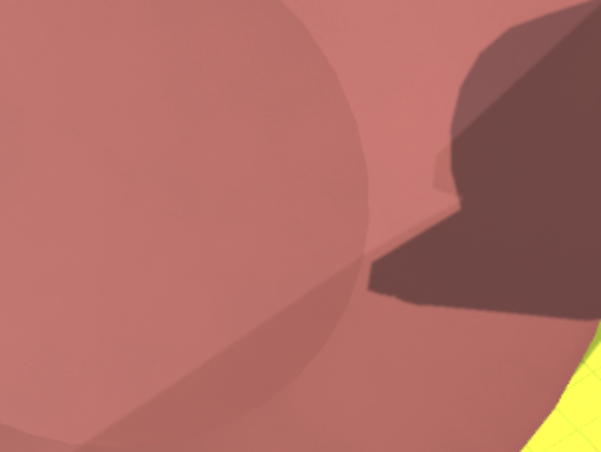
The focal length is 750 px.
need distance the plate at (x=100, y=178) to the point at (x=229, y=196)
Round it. Approximately 3 cm.
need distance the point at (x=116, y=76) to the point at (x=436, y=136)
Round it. Approximately 7 cm.
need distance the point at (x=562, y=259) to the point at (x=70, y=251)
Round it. Approximately 11 cm.
